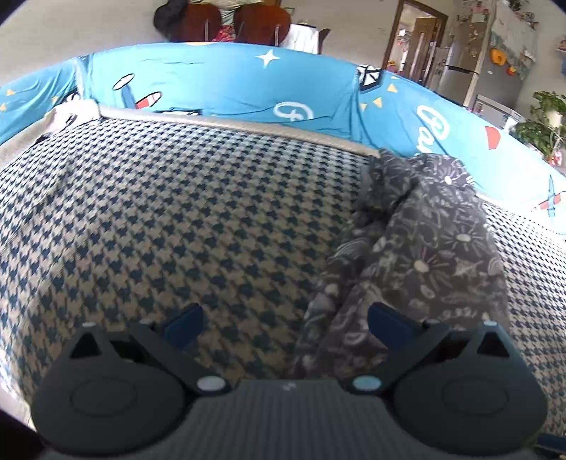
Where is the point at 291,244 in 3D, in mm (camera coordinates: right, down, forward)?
(3, 0, 270)

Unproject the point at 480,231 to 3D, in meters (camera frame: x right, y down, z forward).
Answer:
(0.237, -0.016, 0.262)

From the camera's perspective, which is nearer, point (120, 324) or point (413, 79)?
point (120, 324)

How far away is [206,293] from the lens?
208 millimetres

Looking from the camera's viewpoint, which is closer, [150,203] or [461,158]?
[150,203]

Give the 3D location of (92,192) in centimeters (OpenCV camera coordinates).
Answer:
(-25.6, -6.7, 26.9)

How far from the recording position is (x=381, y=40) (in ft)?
9.582

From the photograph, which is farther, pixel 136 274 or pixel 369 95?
pixel 369 95

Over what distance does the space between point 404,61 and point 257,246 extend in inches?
209.75

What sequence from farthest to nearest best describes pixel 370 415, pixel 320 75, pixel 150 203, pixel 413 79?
1. pixel 413 79
2. pixel 320 75
3. pixel 150 203
4. pixel 370 415

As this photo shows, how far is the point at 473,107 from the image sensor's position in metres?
1.650

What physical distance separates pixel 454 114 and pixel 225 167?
0.485m

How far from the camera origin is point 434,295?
0.657 ft

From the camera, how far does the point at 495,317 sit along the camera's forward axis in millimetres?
173

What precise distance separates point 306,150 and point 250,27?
1.401 meters

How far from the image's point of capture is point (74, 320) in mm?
154

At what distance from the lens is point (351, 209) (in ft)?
1.083

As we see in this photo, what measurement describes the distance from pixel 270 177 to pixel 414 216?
0.643 ft

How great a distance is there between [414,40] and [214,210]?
5153 mm

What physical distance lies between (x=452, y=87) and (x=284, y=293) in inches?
107.96

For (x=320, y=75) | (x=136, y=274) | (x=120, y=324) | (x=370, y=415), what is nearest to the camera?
(x=370, y=415)

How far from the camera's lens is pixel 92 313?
0.165 m

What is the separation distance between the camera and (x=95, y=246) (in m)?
0.213
